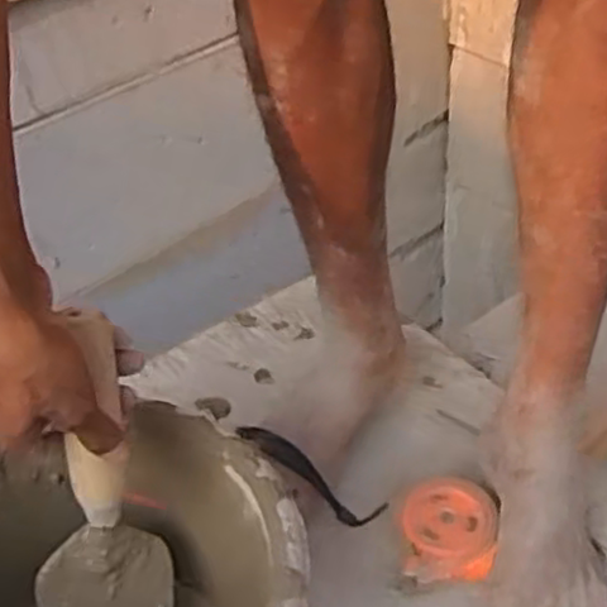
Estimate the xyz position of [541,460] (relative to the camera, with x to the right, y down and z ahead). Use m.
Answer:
(0.171, 0.113, 0.617)

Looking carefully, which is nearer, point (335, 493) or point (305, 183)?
point (305, 183)

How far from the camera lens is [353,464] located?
2.274 feet

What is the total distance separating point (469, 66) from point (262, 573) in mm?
769

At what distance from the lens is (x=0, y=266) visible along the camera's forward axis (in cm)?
40.6

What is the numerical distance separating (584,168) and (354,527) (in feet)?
1.054

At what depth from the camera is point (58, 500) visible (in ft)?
1.983

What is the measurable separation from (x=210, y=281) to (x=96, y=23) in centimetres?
34.3

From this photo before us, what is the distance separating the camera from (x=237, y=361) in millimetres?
821

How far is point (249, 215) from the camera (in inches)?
41.57

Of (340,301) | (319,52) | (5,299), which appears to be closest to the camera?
(5,299)

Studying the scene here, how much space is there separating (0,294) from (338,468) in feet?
1.160

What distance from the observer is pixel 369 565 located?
0.655 m

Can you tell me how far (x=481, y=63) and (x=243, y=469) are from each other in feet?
2.501

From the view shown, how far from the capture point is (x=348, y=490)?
68.1cm

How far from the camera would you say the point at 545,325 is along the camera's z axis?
60.1 cm

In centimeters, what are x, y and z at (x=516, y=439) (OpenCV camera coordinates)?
(15.4, 9.9, 62.4)

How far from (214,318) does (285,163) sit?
46.9 cm

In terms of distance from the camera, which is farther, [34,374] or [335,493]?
[335,493]

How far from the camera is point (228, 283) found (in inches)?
41.26

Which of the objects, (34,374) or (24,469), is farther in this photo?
(24,469)

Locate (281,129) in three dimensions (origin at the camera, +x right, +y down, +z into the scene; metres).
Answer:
(-0.015, -0.114, 0.572)

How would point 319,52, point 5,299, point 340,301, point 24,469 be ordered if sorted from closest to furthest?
point 5,299, point 319,52, point 24,469, point 340,301
